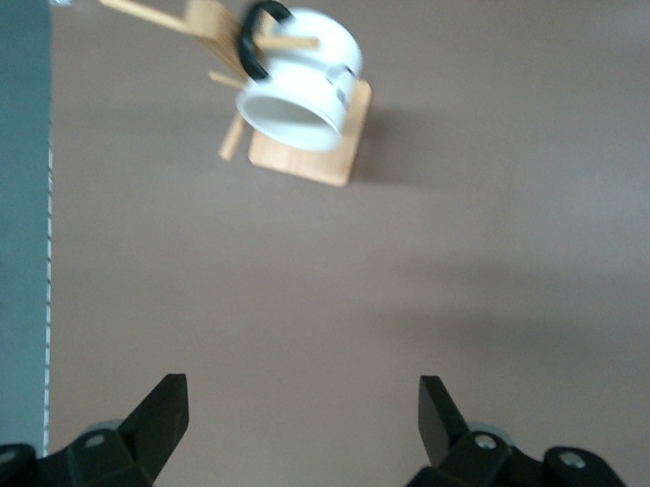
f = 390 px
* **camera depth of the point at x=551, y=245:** 58.2 cm
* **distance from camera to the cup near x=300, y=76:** 31.3 cm
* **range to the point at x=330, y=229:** 62.7 cm
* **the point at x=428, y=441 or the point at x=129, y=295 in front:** The point at x=428, y=441
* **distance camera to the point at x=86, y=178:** 67.8 cm
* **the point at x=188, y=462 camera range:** 68.9 cm
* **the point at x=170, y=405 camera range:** 13.5 cm
